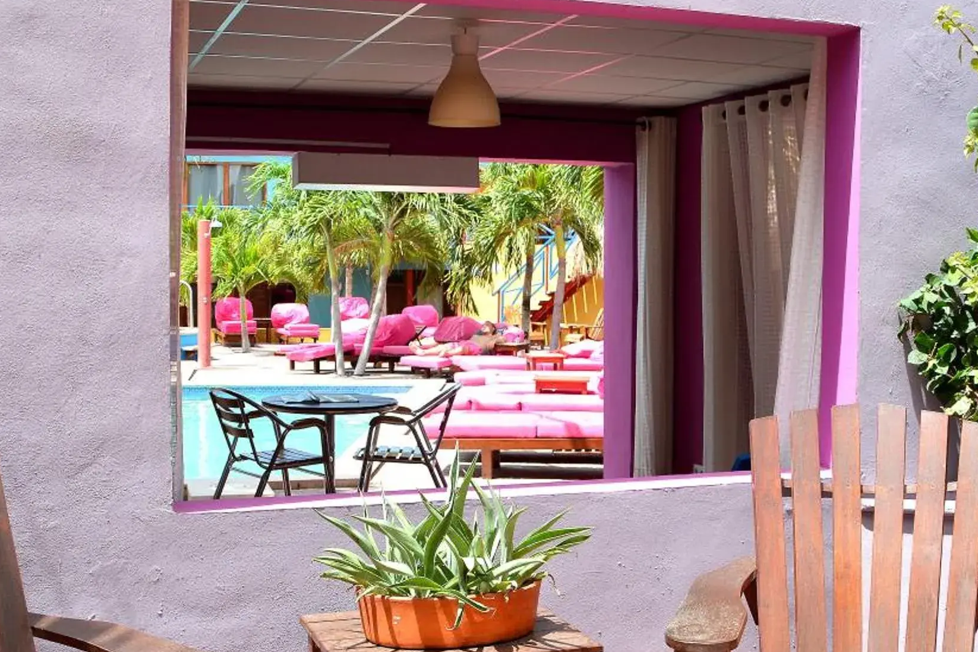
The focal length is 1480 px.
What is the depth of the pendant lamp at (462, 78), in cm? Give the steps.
Opposite edges: (464, 24), (464, 128)
Physical size ≈ 41.3 cm
Size in the image = 128 - 24 = 104 px
Depth = focal length · physical size / size in the image = 1480 · 41.3 / 104 = 587.7 cm
